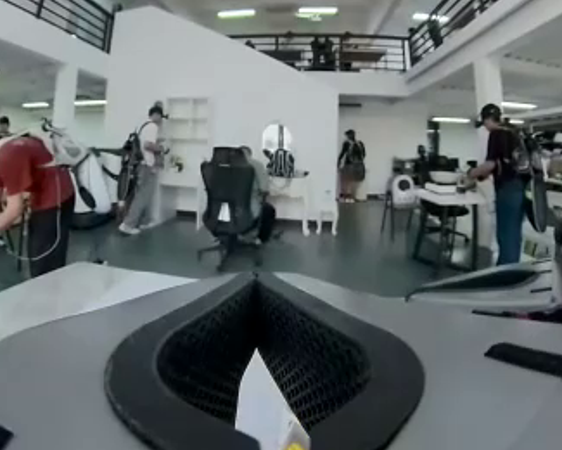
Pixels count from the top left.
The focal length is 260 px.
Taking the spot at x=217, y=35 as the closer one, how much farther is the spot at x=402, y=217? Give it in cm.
The spot at x=402, y=217 is farther by 138 cm.

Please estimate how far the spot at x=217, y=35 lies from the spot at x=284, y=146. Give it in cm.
Best guess: 192 cm.

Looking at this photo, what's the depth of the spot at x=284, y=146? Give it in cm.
It's roughly 352 cm from the lens.

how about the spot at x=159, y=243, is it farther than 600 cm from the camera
no

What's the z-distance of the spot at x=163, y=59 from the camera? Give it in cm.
About 304 cm from the camera.

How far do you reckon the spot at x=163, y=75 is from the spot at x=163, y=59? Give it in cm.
That's roughly 25 cm.

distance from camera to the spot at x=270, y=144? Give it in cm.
The camera is 350 cm from the spot at x=270, y=144.

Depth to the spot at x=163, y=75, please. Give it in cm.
Looks like 311 cm.

